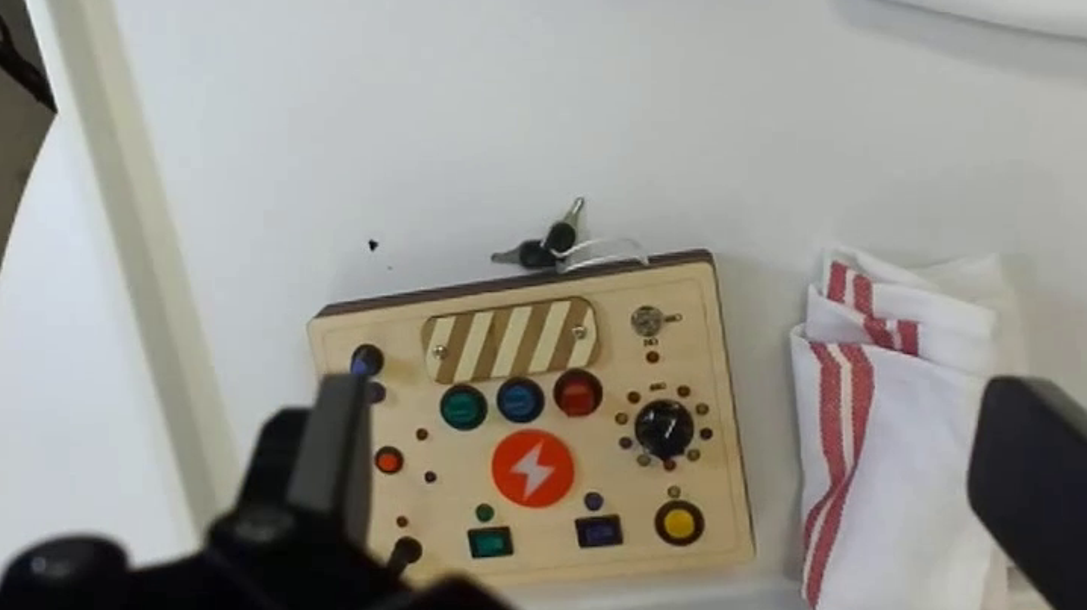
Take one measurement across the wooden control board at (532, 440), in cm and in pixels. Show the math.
Actual size ≈ 15.3 cm
Opposite edges: (510, 280), (552, 580)
Size in pixels = √((552 − 510)² + (580 − 280)²) = 303 px
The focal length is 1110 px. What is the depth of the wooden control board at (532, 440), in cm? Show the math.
Distance = focal length × actual size / size in pixels = 1110 × 15.3 / 303 = 56.0 cm
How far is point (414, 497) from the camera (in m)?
0.55
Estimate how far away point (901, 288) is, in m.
0.47
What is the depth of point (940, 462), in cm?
46.6
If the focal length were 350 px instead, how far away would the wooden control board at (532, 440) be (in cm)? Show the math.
Distance = focal length × actual size / size in pixels = 350 × 15.3 / 303 = 17.7 cm
